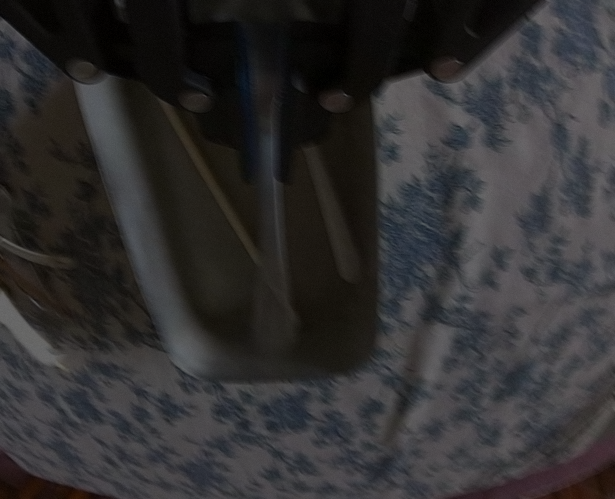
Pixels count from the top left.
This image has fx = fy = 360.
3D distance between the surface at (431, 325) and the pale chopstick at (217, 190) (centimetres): 18.1
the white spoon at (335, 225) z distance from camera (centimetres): 20.7
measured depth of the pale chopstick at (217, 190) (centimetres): 20.0
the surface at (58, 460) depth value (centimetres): 41.1
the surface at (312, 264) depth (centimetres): 22.6
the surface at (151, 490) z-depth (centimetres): 43.1
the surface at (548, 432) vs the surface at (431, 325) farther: surface at (548, 432)
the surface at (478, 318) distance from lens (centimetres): 26.1
